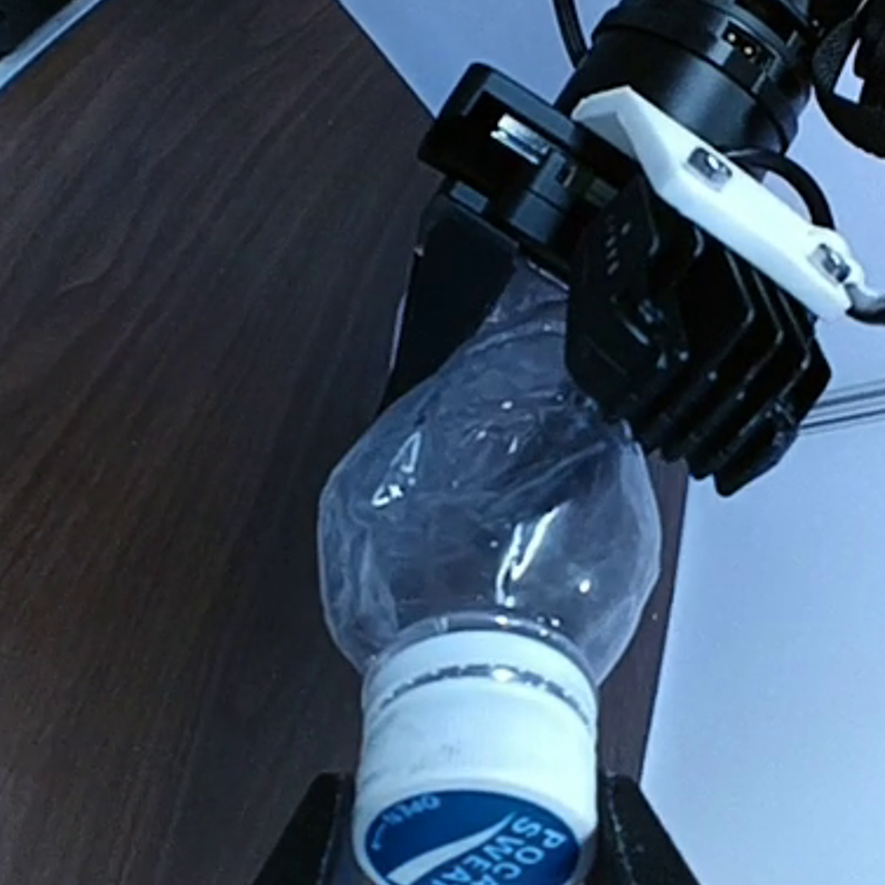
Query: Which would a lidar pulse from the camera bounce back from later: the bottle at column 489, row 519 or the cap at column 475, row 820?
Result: the bottle
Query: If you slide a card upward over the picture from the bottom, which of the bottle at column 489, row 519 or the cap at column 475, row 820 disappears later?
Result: the bottle
